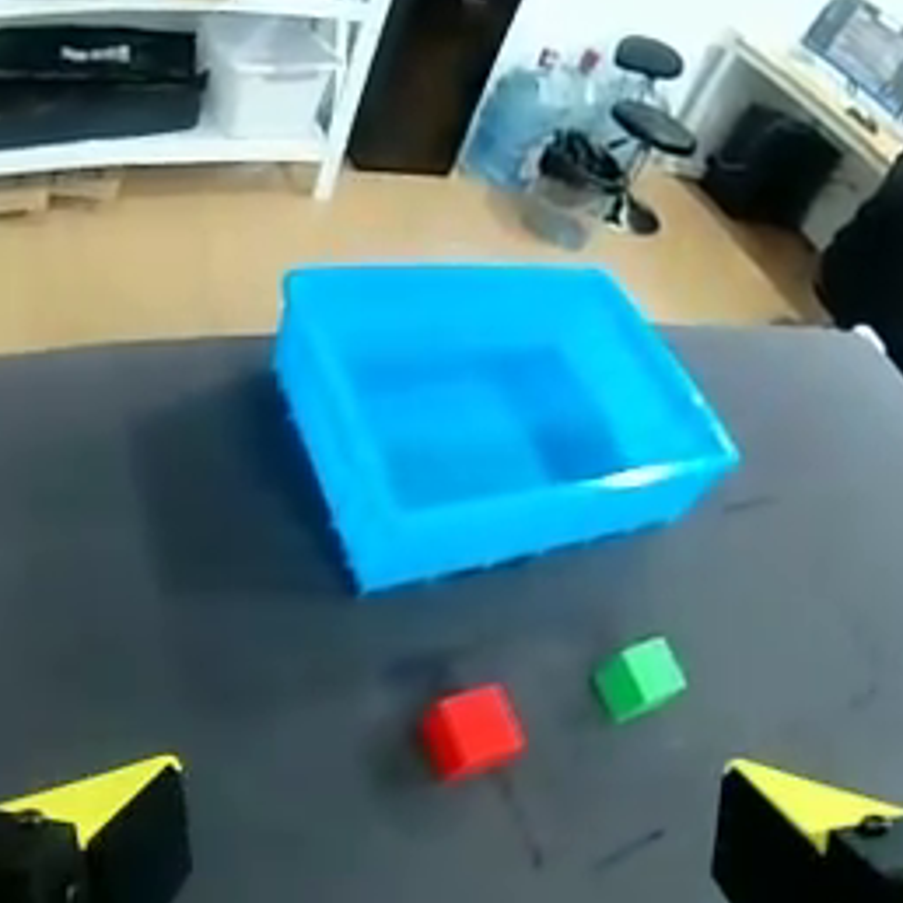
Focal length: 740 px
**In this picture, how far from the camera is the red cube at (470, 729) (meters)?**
I'd say 0.300 m.

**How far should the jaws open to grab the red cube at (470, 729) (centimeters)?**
It's about 4.1 cm across.

